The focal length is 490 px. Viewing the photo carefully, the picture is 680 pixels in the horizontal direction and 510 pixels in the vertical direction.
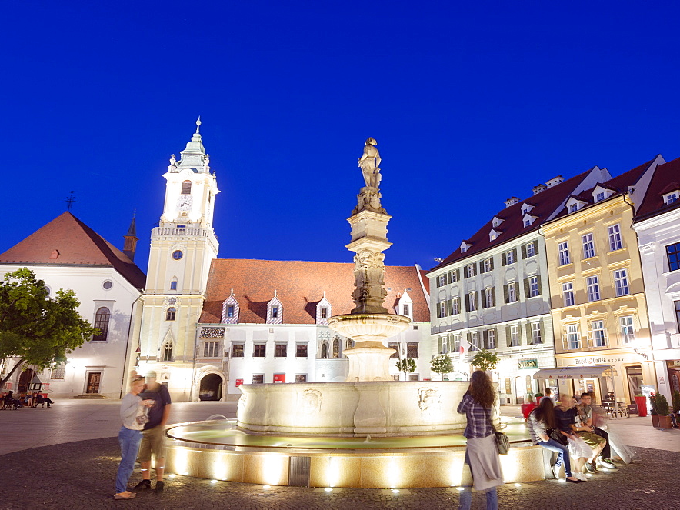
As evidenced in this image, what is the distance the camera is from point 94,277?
157ft

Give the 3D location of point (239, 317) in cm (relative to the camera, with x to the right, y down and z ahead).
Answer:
(-958, 596, 4737)

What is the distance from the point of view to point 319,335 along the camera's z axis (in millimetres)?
47266

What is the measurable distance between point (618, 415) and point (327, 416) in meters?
21.4

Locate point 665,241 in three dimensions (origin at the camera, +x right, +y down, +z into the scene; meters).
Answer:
(17.87, -0.76, 26.48)

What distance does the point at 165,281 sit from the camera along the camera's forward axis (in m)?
48.4

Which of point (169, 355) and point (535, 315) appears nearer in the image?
point (535, 315)

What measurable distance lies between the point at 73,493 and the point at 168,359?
41.8 meters

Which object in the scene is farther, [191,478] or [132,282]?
[132,282]

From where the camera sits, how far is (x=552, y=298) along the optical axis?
108 ft

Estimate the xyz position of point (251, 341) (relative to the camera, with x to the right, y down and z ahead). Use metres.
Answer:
(-8.23, 8.07, 46.36)

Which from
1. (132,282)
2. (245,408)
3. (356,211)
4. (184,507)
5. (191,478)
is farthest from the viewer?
(132,282)

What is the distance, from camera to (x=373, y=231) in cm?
1373

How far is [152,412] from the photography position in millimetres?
7067

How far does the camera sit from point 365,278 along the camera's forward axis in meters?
13.3

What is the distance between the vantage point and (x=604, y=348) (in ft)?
95.4

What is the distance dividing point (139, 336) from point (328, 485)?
44.2 metres

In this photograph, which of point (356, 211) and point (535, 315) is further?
point (535, 315)

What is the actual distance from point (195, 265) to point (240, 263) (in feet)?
19.6

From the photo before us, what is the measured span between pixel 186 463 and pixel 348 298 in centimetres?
4252

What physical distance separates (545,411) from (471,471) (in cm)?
328

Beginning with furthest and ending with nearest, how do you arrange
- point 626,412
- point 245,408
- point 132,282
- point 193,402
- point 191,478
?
1. point 132,282
2. point 193,402
3. point 626,412
4. point 245,408
5. point 191,478

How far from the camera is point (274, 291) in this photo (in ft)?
165
